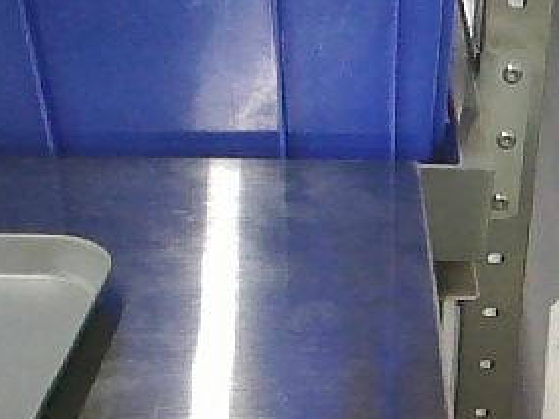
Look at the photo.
The 3D distance between pixel (332, 4) and pixel (224, 317) comes to 20.3 cm.
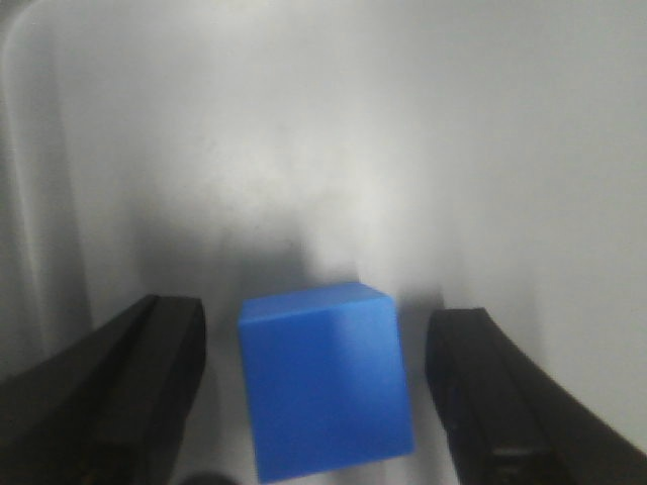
The 3D distance between pixel (455, 60) and pixel (243, 171) comes to 6.6 cm.
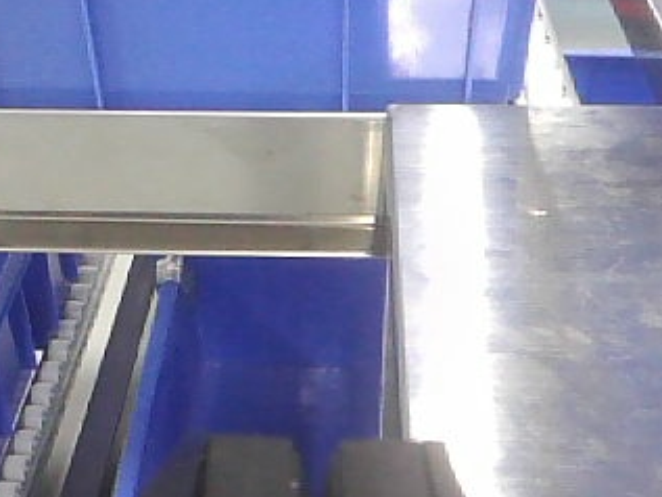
The 3D distance between pixel (5, 466) and pixel (412, 318) comes to 79.9 cm.
